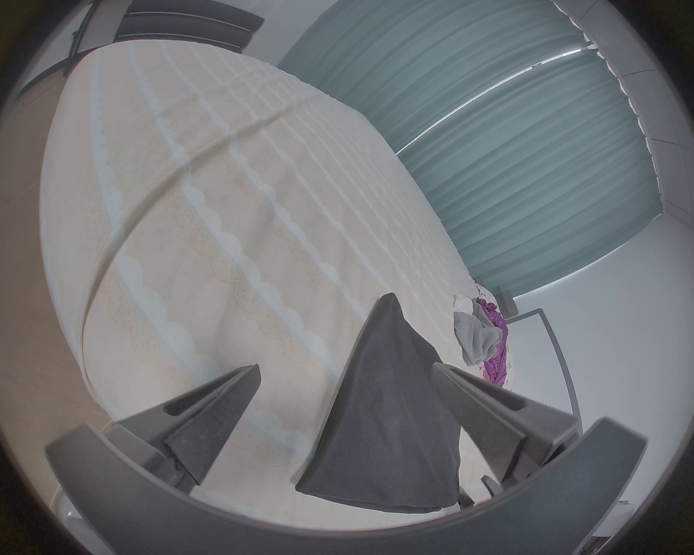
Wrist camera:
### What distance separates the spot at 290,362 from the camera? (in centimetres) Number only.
14.2

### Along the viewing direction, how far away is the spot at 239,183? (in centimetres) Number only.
16.9

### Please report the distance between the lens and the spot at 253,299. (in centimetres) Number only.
14.1

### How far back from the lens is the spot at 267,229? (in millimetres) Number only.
176

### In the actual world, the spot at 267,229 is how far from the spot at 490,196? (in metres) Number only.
1.670

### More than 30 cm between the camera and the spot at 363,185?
yes

